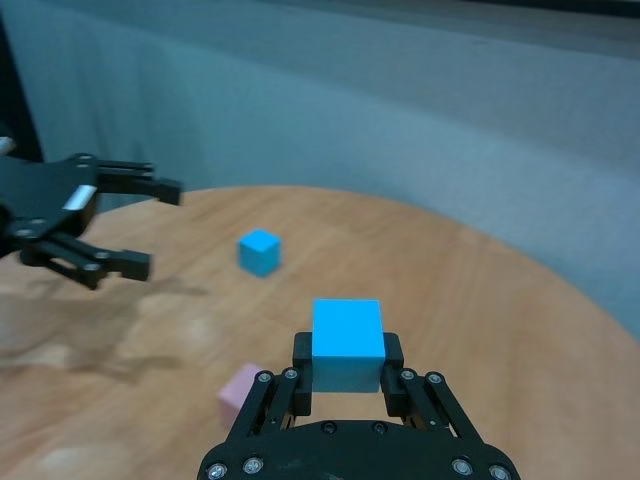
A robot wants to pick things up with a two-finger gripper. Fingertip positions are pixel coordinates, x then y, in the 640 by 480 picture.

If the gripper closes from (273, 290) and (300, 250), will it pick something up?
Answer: No

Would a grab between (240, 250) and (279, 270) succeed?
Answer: Yes

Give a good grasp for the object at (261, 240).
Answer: [[227, 277], [287, 245]]

